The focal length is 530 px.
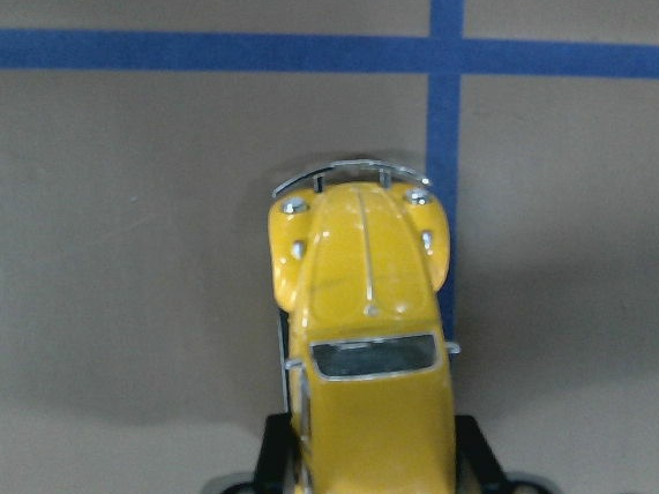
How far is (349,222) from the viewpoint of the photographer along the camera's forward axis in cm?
13.6

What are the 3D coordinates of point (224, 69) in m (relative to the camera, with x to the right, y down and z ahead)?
(-0.029, -0.049, 0.148)

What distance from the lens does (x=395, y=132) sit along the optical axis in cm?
15.8

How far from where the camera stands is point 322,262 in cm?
13.4

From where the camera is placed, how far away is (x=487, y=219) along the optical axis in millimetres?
166

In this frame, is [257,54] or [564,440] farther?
[564,440]

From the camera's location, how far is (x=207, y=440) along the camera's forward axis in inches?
6.55

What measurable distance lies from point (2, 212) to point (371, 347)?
0.106 m

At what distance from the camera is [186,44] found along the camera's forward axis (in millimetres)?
146

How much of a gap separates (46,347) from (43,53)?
81 mm

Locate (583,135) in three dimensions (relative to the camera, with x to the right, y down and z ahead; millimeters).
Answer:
(79, -35, 166)

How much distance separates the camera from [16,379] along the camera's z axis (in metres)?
0.155

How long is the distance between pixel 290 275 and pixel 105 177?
5.9 cm

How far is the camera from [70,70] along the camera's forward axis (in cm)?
14.3

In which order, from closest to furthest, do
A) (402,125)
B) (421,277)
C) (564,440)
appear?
(421,277) < (402,125) < (564,440)

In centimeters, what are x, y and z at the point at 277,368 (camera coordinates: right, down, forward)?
(-1.6, 3.8, 16.5)

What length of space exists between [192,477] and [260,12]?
0.140 m

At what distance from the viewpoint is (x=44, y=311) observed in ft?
0.501

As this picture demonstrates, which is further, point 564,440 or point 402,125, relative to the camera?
point 564,440

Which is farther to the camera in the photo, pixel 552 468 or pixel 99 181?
pixel 552 468

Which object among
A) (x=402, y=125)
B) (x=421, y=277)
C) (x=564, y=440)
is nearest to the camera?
(x=421, y=277)

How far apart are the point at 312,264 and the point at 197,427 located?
0.070 meters

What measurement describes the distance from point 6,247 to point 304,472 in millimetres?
101
